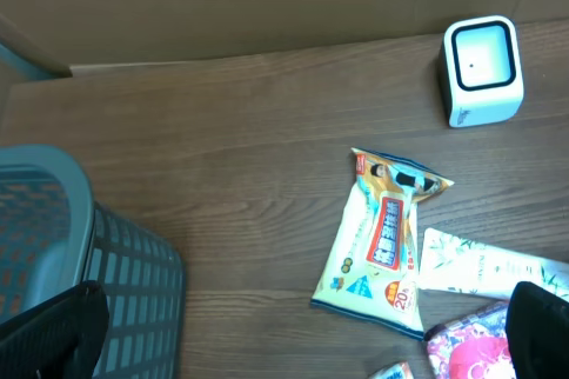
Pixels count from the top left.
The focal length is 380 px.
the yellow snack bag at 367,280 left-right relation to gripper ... right
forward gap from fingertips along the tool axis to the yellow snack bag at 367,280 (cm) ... 28.6
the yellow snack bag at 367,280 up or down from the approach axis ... down
